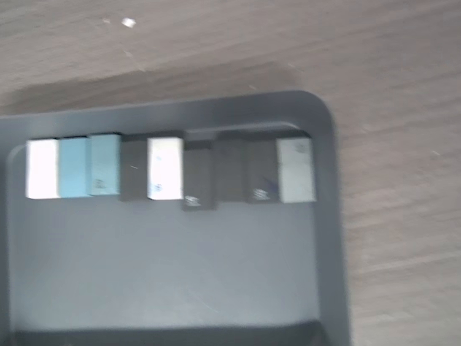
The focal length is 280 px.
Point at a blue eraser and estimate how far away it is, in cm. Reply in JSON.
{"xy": [71, 146], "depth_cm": 22.9}
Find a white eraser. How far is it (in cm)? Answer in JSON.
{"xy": [43, 149], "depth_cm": 23.1}
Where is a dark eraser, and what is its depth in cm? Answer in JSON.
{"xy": [262, 151], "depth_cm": 21.7}
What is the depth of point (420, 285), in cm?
21.1
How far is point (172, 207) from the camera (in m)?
0.227
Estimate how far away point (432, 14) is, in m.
0.219
